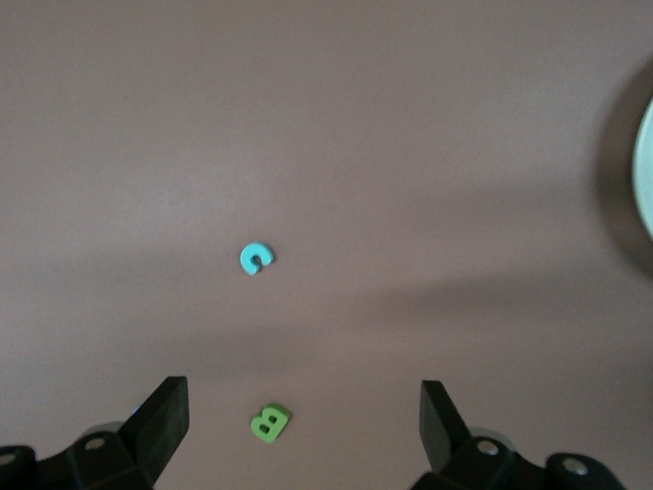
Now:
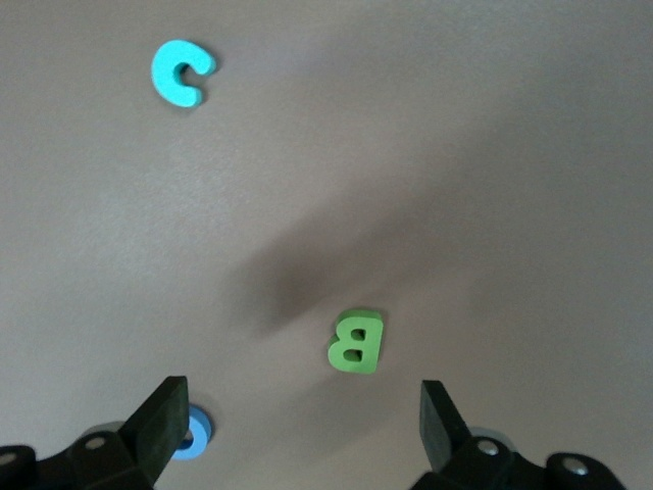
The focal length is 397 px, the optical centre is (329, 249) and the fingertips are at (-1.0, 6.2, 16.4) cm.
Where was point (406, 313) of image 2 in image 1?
[303, 421]
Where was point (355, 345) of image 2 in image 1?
[268, 424]
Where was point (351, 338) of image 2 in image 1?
[268, 419]
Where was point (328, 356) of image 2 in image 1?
[251, 423]
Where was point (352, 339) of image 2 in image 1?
[268, 420]
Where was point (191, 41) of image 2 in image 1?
[264, 245]
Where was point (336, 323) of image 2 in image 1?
[264, 407]
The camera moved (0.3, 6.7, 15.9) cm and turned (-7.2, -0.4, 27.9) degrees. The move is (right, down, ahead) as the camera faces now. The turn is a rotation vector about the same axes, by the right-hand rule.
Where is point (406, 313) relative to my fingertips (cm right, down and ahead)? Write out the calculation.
In image 1: (303, 421)
Lens distortion: small
With the camera's turn undone = (303, 421) rotated by (7.2, 0.4, -27.9) degrees = (375, 358)
Parallax in y = 358 - 313 = 45 px
Pixels from centre = 358 - 249 = 109 px
Depth = (focal length * move down - pixels from centre * move ahead) / parallax = (397 * 6.7 - 109 * 15.9) / 45 = (2659.9 - 1733.1) / 45 = 926.8 / 45 = 20.6 cm
Right of the camera = (x - centre x) * depth / focal length = (406 - 329) * 20.6 / 397 = 4.0 cm
Down from the camera = (y - centre y) * depth / focal length = (313 - 249) * 20.6 / 397 = 3.3 cm
Offset = (right, down, depth) - fingertips = (4.0, 3.3, 20.6) - (-1.0, 6.2, 16.4) = (5.0, -2.9, 4.2) cm
Between the fingers? no
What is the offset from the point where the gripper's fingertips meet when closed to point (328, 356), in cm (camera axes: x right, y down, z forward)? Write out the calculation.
In image 1: (251, 423)
Lens distortion: small
With the camera's turn undone = (251, 423) rotated by (7.2, 0.4, -27.9) degrees = (332, 382)
Parallax in y = 382 - 356 = 26 px
Pixels from centre = 382 - 249 = 133 px
Depth = (focal length * move down - pixels from centre * move ahead) / parallax = (397 * 6.7 - 133 * 15.9) / 26 = (2659.9 - 2114.7) / 26 = 545.2 / 26 = 21.0 cm
Right of the camera = (x - centre x) * depth / focal length = (328 - 329) * 21.0 / 397 = -0.1 cm
Down from the camera = (y - centre y) * depth / focal length = (356 - 249) * 21.0 / 397 = 5.7 cm
Offset = (right, down, depth) - fingertips = (-0.1, 5.7, 21.0) - (-1.0, 6.2, 16.4) = (0.9, -0.5, 4.6) cm
Between the fingers? no
